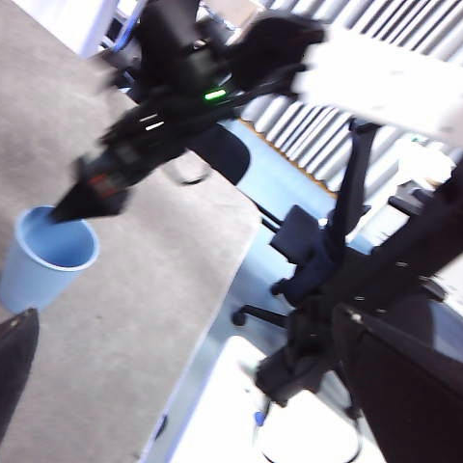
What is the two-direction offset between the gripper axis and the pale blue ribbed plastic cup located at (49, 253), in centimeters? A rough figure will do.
It's 15 centimetres to the left and 12 centimetres down.

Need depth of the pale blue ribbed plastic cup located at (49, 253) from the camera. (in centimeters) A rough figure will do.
Somewhere near 49 centimetres.

